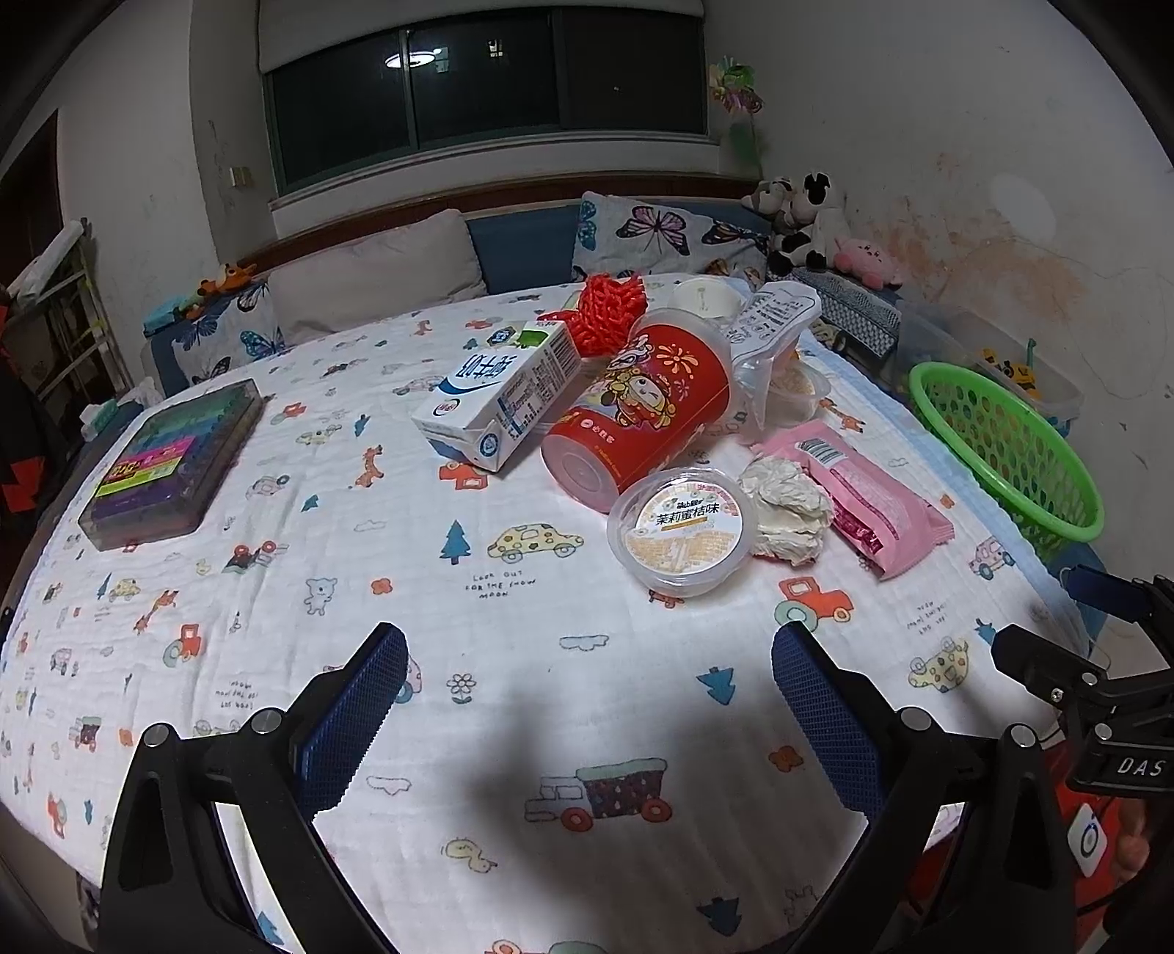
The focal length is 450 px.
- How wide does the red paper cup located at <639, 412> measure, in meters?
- 0.063 m
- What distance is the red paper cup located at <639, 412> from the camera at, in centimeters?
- 23.3 cm
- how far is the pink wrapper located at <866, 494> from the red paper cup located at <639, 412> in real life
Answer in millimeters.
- 138 mm
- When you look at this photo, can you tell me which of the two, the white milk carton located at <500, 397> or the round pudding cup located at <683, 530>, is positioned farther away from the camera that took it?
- the white milk carton
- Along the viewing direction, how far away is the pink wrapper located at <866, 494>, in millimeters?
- 221 mm
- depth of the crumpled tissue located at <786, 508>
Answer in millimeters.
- 199 mm
